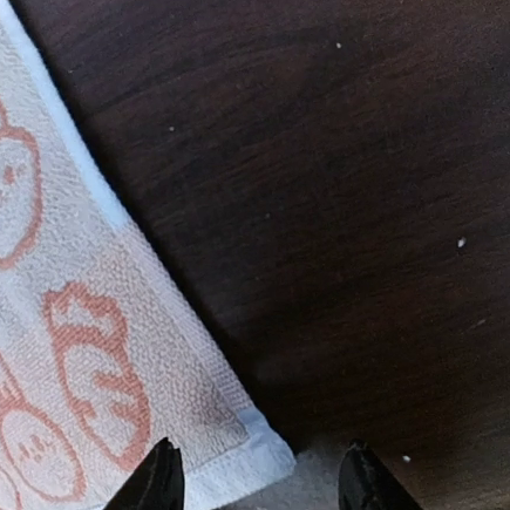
Prompt: Estimate the gripper-frame move that brings the fingertips to the towel seen at [40, 348]. In centimetres, please.
Response: Travel 7 centimeters to the left, 1 centimeter up and 3 centimeters forward.

